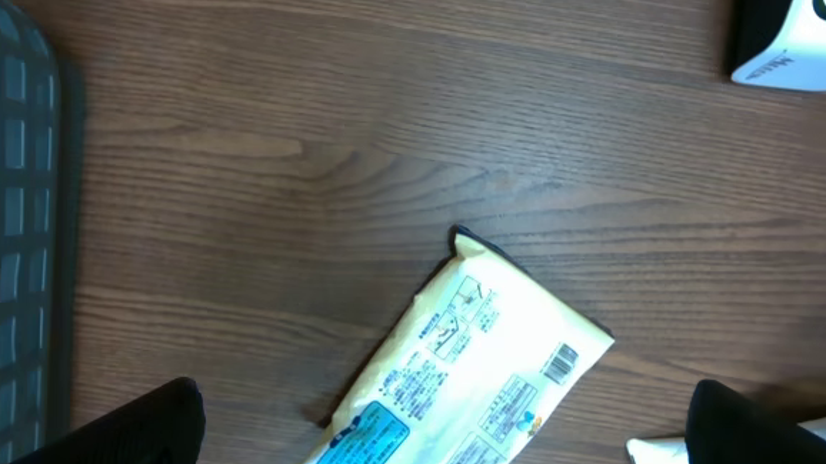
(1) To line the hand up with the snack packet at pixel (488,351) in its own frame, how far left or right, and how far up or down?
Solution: Right 3.5 centimetres, then down 13.6 centimetres
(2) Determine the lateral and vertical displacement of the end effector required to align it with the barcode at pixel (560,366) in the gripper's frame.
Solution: Right 8.2 centimetres, then down 13.9 centimetres
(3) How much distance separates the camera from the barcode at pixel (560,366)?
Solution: 30.9 centimetres
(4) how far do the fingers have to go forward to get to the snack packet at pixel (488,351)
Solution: 18.2 centimetres
